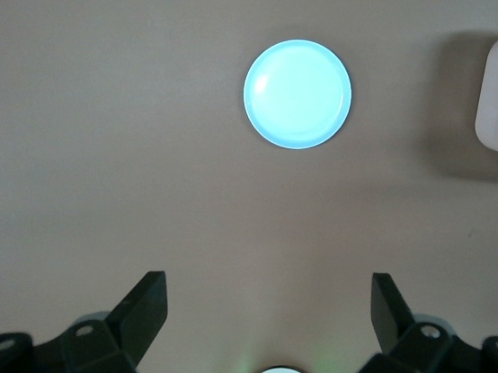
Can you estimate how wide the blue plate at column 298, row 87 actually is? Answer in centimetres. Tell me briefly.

roughly 18.5 cm

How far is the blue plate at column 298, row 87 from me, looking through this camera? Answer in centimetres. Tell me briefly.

Approximately 60.9 cm.

